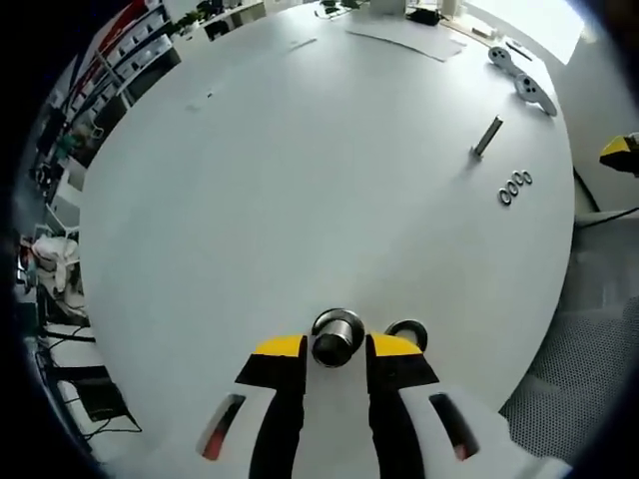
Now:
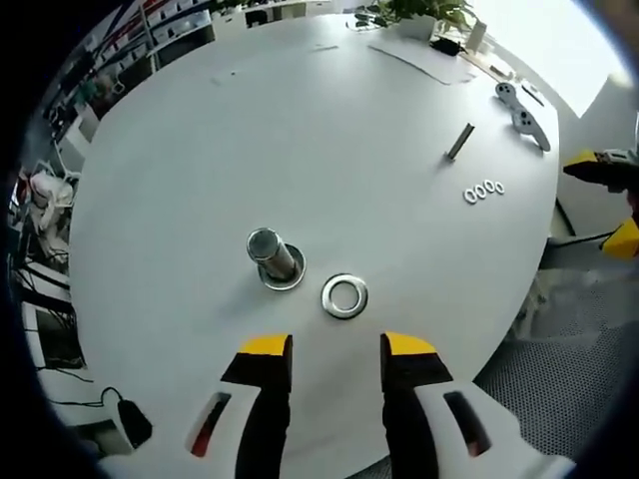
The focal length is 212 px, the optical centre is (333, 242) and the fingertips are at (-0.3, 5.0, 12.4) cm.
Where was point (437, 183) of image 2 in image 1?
[470, 187]
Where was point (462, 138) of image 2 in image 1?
[490, 133]
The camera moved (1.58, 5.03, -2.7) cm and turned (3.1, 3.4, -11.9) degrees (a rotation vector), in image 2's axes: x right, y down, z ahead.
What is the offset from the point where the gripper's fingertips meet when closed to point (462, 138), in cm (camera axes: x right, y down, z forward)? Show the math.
Match in image 1: (490, 133)
Lens distortion: too large to triangulate
Estimated depth ~ 18.2 cm
Right of the camera ~ 14.4 cm
Down from the camera ~ -11.6 cm
Offset = (right, down, depth) - fingertips = (14.4, -11.6, 18.2) - (-0.3, 5.0, 12.4) = (14.7, -16.6, 5.8) cm
Between the fingers? no
